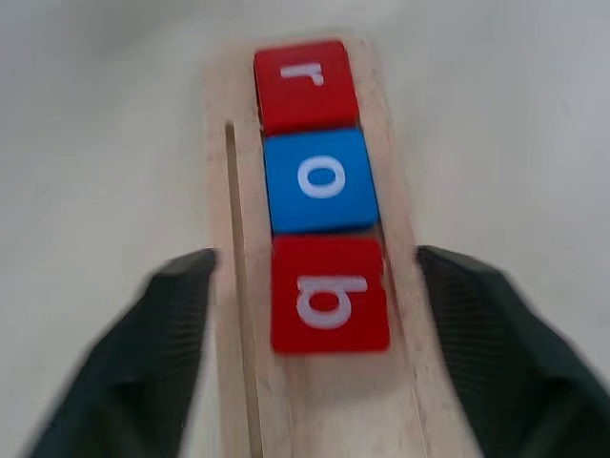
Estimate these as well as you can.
Please tell me the depth of the surface at [270, 250] as seen from the camera. Roughly 11.6 cm from the viewpoint.
How far from the camera would you say the surface at [206, 135] is? Close to 13.1 cm.
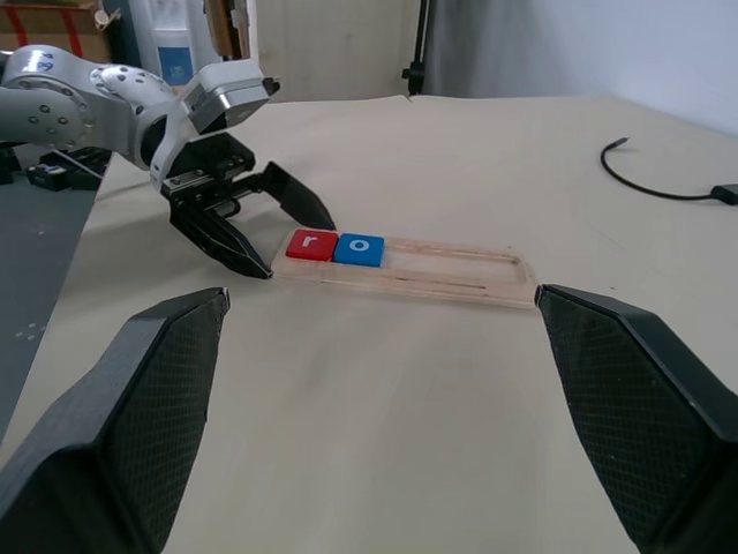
Please tell me the depth of the surface at [351, 315] as seen from the camera. Roughly 28.6 cm from the viewpoint.
How far from the camera would you say the surface at [314, 264] is? Close to 31.9 cm.
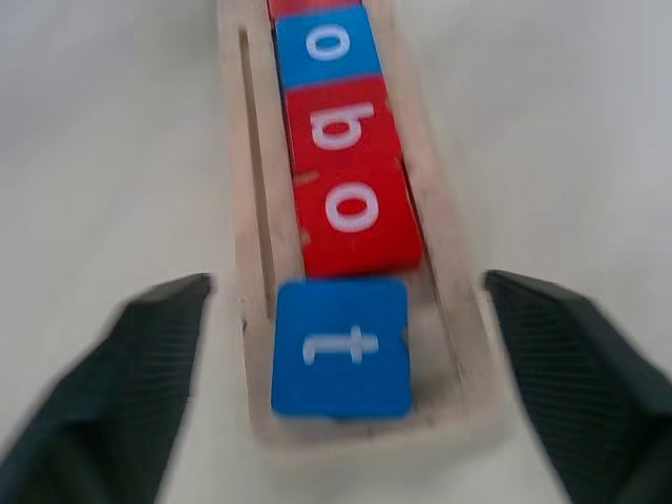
Please tell me the depth of the surface at [651, 471] as seen from the camera. Roughly 5.7 cm from the viewpoint.
How far from the camera would you say the surface at [463, 481] is? Close to 10.3 cm.
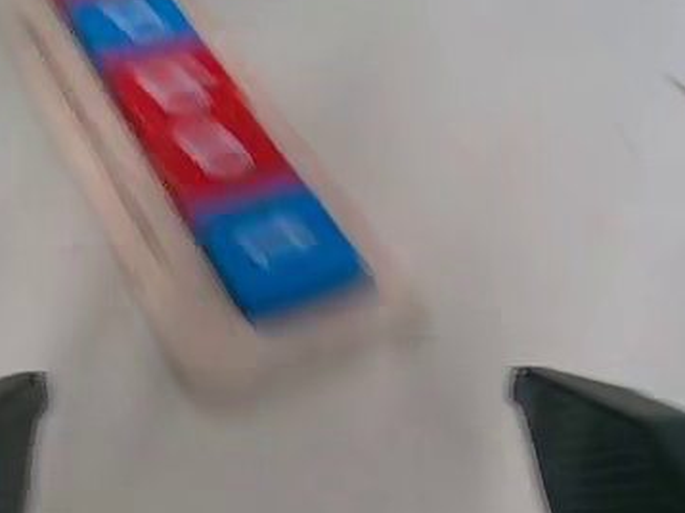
Please tell me the depth of the surface at [299, 299] as seen from the camera. Roughly 17.3 cm from the viewpoint.
How far from the camera would you say the surface at [132, 41] is? Close to 21.9 cm.
